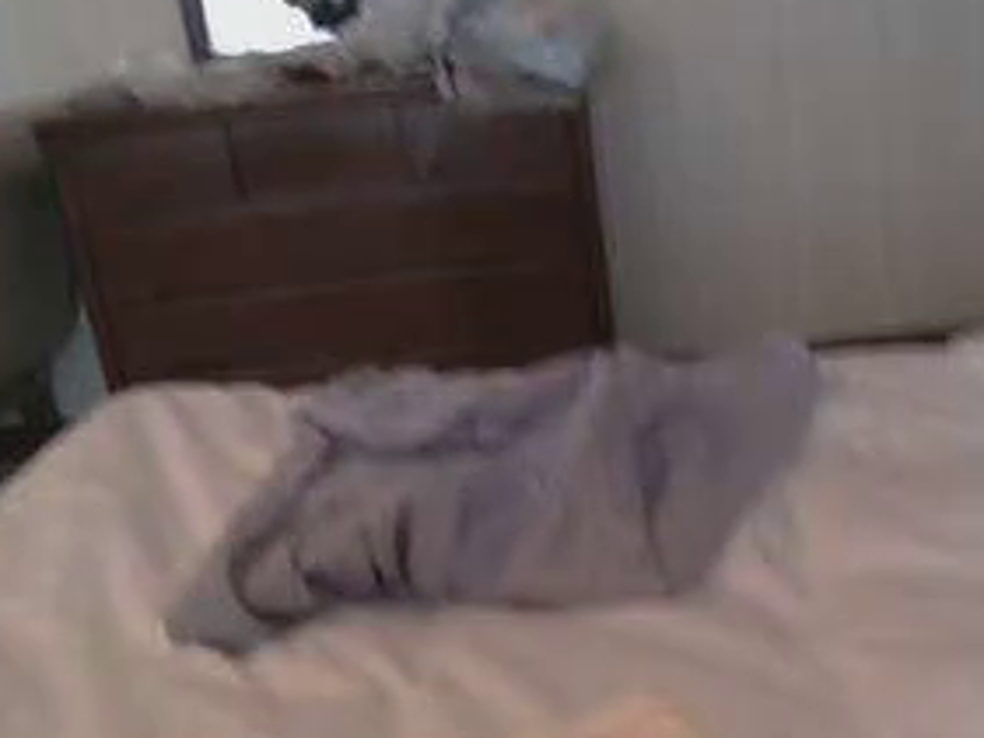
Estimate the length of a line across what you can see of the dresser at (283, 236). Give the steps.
Real size: about 112.8 cm
Edges: (74, 254), (597, 211)
Size in the image = sqrt((597 - 74)^2 + (254 - 211)^2) = 525 px
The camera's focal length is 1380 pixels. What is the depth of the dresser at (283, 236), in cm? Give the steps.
Distance from the camera = focal length * real size / size in the image = 1380 * 112.8 / 525 = 296.5 cm
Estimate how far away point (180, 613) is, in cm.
101.2
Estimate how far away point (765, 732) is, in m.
0.829
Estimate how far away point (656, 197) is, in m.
3.404
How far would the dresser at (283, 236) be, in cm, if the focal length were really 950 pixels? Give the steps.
Distance from the camera = focal length * real size / size in the image = 950 * 112.8 / 525 = 204.1 cm
